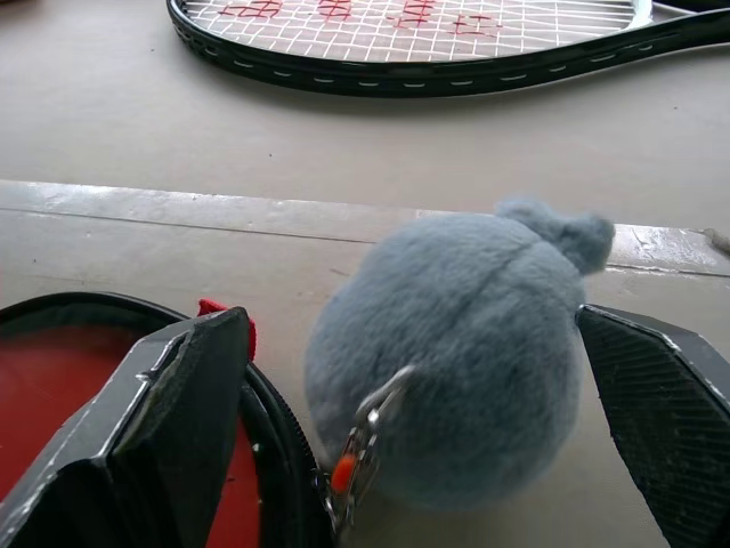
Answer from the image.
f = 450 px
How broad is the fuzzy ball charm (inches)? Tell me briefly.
Probably around 2.3 in.

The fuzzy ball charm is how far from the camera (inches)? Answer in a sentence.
Its depth is about 3.5 in.

